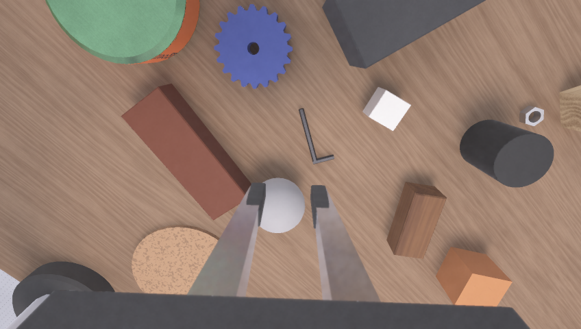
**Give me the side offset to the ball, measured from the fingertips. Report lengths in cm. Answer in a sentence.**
With respect to the gripper tips, the lateral displacement of the ball is 0.5 cm to the left.

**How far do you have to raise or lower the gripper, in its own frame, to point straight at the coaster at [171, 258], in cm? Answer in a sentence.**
Seen from the wrist camera, the coaster sits off the gripper axis vertically, at 10.9 cm down.

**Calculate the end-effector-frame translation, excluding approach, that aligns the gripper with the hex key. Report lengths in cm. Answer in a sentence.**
Centering the claw on the hex key means moving it 1.6 cm to the right and 0.4 cm up.

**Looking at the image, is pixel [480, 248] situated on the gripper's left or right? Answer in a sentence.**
Compared with the jaws, pixel [480, 248] is off to the right.

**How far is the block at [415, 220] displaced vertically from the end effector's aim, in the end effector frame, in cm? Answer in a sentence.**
The gripper's vertical error to the block at [415, 220], expressed in its own frame, is 5.4 cm down.

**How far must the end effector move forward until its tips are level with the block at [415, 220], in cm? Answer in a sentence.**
The remaining forward travel before the fingers are even with the block at [415, 220] is 5.7 cm.

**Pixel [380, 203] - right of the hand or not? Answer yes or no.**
Yes

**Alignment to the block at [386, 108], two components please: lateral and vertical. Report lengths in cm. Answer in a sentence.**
Along its own axes, the gripper should go toward the block at [386, 108] by 6.7 cm to the right and 3.4 cm up.

